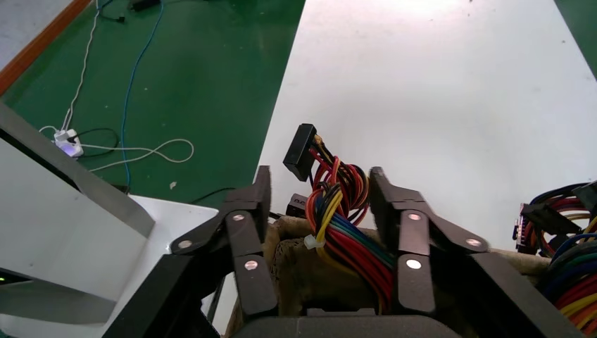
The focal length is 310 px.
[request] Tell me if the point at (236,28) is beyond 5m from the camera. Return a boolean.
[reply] False
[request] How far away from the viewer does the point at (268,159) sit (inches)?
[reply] Around 21.2in.
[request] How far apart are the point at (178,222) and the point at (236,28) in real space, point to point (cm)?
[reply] Around 168.0cm.
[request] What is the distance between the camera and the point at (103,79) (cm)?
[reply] Around 206.9cm.
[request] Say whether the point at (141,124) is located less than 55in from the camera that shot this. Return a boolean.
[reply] False
